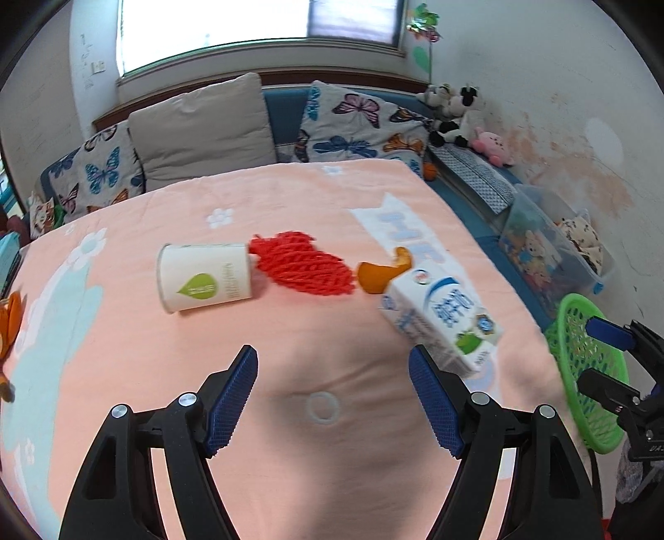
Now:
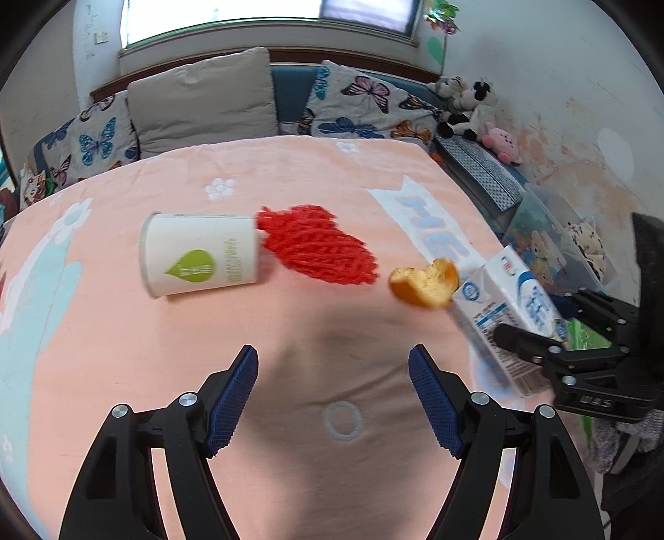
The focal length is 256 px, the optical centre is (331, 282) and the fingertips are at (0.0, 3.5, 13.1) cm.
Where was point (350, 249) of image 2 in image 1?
[327, 266]
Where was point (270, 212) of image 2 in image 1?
[260, 238]
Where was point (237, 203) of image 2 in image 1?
[234, 231]
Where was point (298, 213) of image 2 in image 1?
[281, 239]
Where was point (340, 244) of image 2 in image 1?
[317, 263]
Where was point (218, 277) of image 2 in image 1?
[220, 295]
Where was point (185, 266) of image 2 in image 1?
[193, 286]
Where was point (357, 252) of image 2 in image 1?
[333, 268]
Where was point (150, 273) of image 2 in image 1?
[165, 293]
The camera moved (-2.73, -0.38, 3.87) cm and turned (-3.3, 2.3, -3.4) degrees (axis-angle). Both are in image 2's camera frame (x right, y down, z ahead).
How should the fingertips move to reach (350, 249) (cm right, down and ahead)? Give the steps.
In image 1: (327, 266)
Lens distortion: small
Corrected for the turn = (327, 266) rotated by (3.3, -2.3, 3.4) degrees = (318, 251)
Parallax in x = 318 - 350 = -32 px
Pixels from centre = 318 - 331 = -13 px
Depth = (focal length * move right - pixels from centre * move ahead) / parallax = (256 * (-2.73) - (-13) * 3.87) / (-32) = (-698.88 - (-50.31)) / (-32) = -648.57 / (-32) = 20.3 cm
Right of the camera = (x - centre x) * depth / focal length = (350 - 331) * 20.3 / 256 = 1.5 cm
Down from the camera = (y - centre y) * depth / focal length = (249 - 282) * 20.3 / 256 = -2.6 cm
From the fingertips = (right, down, depth) - fingertips = (1.5, -2.6, 20.3) - (0.0, 3.5, 13.1) = (1.5, -6.1, 7.2) cm
Would the fingertips close on that exact spot? no
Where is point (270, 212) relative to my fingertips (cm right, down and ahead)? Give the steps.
In image 1: (260, 238)
Lens distortion: small
Corrected for the turn = (260, 238) rotated by (3.3, -2.3, 3.4) degrees = (251, 217)
Parallax in x = 251 - 270 = -19 px
Pixels from centre = 251 - 331 = -80 px
Depth = (focal length * move right - pixels from centre * move ahead) / parallax = (256 * (-2.73) - (-80) * 3.87) / (-19) = (-698.88 - (-309.6)) / (-19) = -389.28 / (-19) = 20.5 cm
Right of the camera ≈ -5.1 cm
Down from the camera ≈ -5.9 cm
From the fingertips = (right, down, depth) - fingertips = (-5.1, -5.9, 20.5) - (0.0, 3.5, 13.1) = (-5.1, -9.4, 7.4) cm
Would the fingertips close on that exact spot? no
